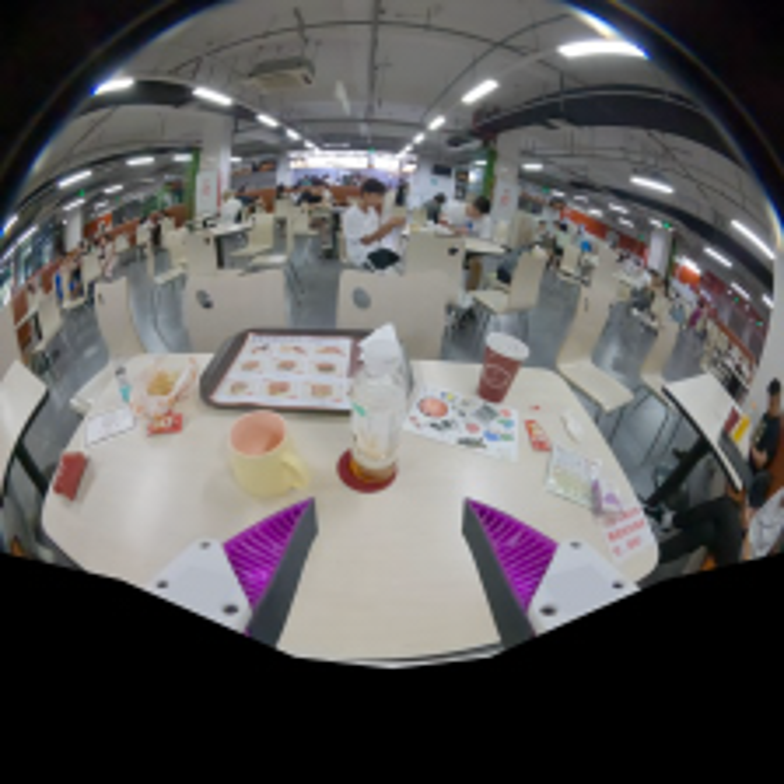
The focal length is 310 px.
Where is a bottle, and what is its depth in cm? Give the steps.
Position in the image: (379, 397)
Edges: (355, 411), (404, 411)
Size in pixels = 404 - 355 = 49 px
Physical size ≈ 5.7 cm
Distance from the camera = focal length × physical size / size in pixels = 310 × 5.7 / 49 = 36.1 cm
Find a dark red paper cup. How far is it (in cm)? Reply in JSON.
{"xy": [505, 355], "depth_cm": 54.4}
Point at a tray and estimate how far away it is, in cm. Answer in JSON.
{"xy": [225, 362], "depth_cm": 60.7}
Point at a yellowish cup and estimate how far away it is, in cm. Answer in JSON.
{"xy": [264, 463], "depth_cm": 34.6}
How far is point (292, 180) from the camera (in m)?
5.747
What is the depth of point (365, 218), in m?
2.227
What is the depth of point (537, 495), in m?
0.437
